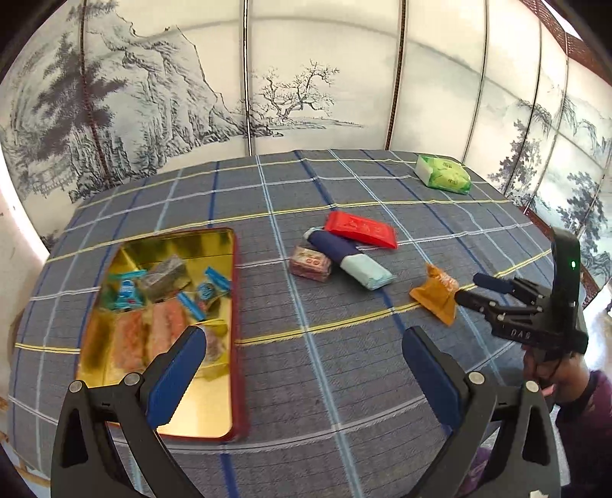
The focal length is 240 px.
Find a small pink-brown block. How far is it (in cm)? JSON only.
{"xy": [311, 264], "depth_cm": 27.6}
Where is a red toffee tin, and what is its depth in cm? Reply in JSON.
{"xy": [217, 397], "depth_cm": 18.6}
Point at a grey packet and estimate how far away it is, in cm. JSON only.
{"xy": [163, 274], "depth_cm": 23.9}
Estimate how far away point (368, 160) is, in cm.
57.8
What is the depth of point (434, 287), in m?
0.25
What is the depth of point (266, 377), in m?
0.20
